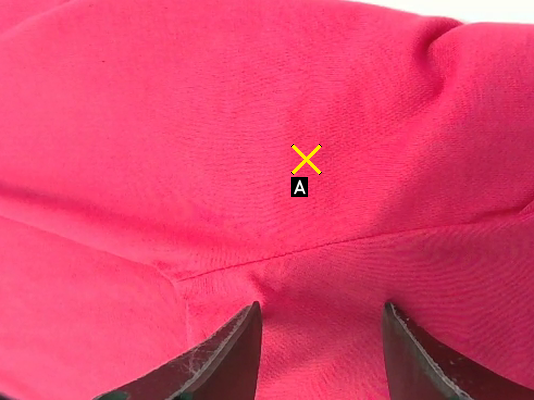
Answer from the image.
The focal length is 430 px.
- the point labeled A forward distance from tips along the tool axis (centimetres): 4.3
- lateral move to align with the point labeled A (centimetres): left: 0.5
